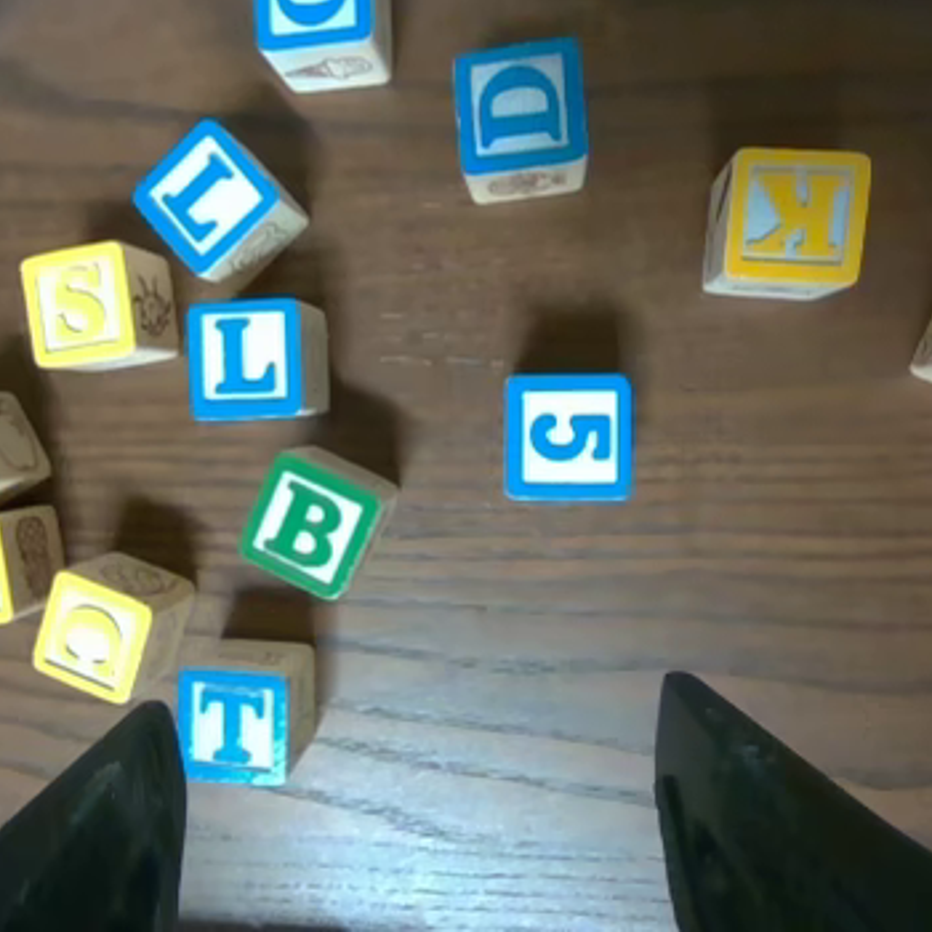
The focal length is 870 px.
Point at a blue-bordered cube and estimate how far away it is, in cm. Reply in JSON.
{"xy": [217, 203], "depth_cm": 22.2}
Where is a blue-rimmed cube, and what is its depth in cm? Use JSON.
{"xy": [523, 131], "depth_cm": 20.8}
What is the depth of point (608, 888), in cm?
24.4
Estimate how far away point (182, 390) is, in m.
0.258
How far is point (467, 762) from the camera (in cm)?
24.9
